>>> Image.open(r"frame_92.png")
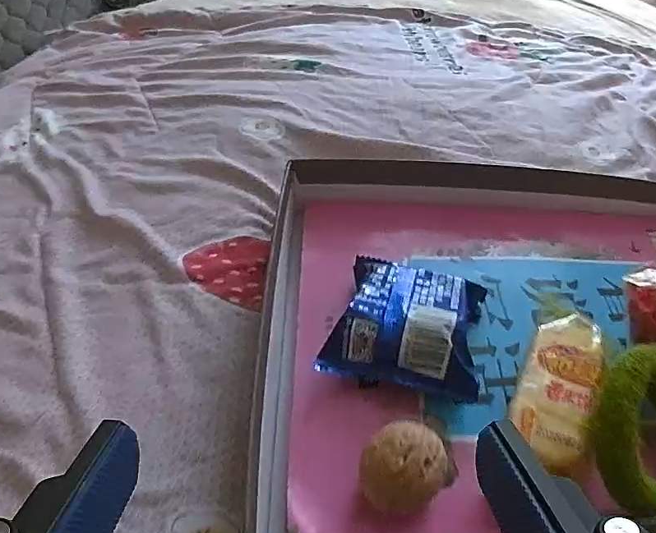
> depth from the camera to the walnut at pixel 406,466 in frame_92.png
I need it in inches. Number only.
6.7
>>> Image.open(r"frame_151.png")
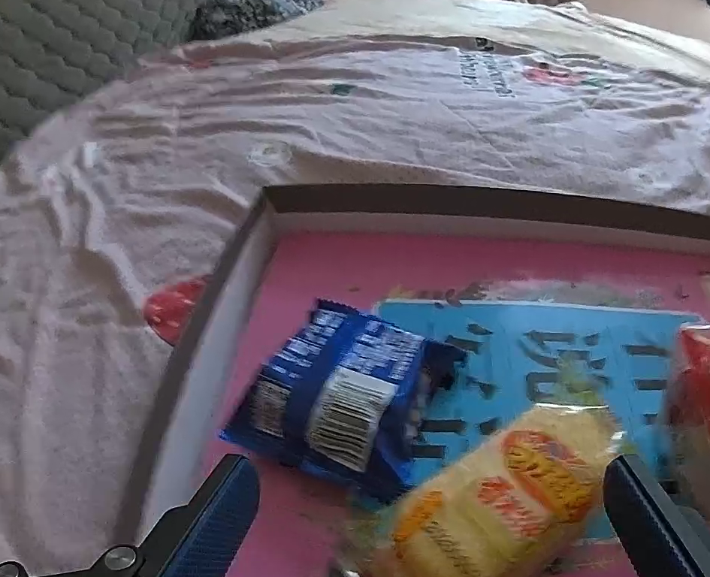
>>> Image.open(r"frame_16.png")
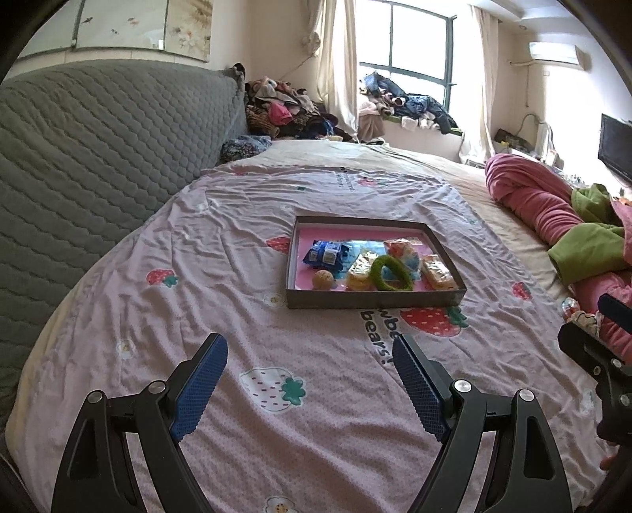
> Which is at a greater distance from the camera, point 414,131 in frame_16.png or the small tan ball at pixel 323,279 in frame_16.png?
point 414,131 in frame_16.png
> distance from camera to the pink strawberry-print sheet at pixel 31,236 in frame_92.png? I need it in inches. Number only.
11.7
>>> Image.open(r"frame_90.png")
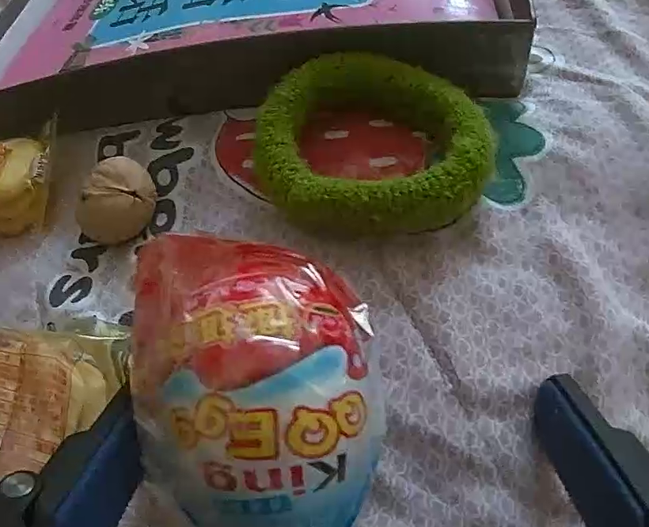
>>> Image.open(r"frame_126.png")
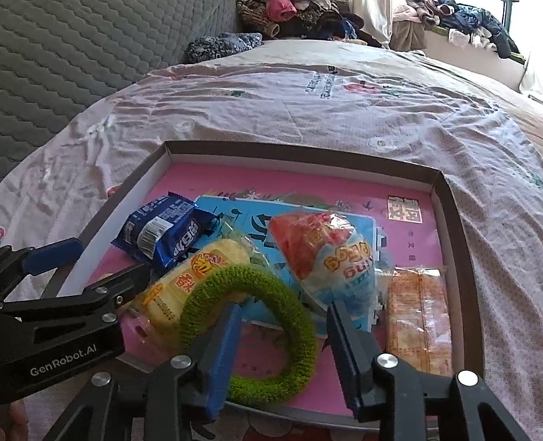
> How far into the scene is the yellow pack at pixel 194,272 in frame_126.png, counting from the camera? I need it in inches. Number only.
6.6
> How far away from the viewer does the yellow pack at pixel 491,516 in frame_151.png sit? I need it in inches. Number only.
4.4
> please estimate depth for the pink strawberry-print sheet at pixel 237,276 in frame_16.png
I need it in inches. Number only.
16.0
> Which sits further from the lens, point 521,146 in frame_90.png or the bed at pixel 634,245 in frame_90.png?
point 521,146 in frame_90.png
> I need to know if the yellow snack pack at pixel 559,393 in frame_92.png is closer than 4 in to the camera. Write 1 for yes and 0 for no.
0
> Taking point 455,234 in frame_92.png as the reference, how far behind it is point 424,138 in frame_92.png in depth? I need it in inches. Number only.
3.0
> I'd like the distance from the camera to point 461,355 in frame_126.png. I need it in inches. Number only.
5.0
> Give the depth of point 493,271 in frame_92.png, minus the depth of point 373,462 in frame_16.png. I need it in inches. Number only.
3.9
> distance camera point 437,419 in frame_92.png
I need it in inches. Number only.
8.3
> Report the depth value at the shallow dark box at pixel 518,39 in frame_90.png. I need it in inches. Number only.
6.1
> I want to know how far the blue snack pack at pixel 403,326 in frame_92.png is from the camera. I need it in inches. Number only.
8.6
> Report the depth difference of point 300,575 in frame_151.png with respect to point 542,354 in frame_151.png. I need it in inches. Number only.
-2.2
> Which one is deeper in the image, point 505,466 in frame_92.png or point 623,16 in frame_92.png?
point 623,16 in frame_92.png
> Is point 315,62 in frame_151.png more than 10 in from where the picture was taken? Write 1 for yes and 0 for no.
1
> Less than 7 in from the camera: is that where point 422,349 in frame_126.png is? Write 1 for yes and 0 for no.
1
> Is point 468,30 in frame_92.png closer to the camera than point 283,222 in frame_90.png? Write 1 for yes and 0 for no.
0
